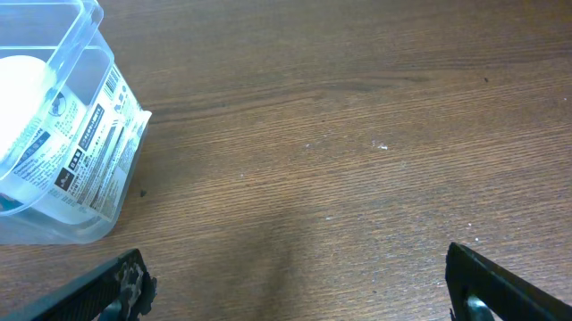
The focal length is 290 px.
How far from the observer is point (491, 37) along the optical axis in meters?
0.283

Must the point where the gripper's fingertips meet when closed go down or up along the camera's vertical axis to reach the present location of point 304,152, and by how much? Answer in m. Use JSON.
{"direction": "up", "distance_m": 0.041}

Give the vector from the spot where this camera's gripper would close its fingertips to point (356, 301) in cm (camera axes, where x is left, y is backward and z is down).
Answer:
(-4.3, -7.4, 4.9)

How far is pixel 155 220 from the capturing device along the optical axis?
20.1 centimetres

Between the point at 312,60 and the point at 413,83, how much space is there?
9.5 cm

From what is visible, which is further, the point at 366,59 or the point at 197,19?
the point at 197,19

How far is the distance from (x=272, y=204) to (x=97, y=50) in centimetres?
14.3

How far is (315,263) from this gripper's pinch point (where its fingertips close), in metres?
0.094

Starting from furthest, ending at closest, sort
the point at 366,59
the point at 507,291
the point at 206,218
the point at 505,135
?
the point at 366,59
the point at 505,135
the point at 206,218
the point at 507,291

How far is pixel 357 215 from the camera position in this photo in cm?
19.6

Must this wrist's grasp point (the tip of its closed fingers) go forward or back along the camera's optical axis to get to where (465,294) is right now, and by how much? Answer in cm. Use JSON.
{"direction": "back", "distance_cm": 1.7}

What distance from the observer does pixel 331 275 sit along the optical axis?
17.7 cm

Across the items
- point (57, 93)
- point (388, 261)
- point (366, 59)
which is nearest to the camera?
point (57, 93)

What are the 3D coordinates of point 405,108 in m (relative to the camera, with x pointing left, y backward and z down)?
(-0.102, -0.242, -0.043)

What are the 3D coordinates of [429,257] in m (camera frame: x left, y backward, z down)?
(-0.091, -0.180, 0.061)

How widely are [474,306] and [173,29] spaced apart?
1.135 feet

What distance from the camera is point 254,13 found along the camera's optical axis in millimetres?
324

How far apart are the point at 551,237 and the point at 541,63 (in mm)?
171

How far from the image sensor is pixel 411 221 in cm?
19.2

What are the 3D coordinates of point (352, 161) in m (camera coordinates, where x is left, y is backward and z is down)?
(-0.052, -0.218, 0.002)

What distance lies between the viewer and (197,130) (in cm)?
24.0

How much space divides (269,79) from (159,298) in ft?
0.635

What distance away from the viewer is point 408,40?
0.287 m

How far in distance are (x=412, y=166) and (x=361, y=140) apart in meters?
0.042

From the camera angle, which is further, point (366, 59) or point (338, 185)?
point (366, 59)

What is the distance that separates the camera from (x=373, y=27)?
0.988 feet
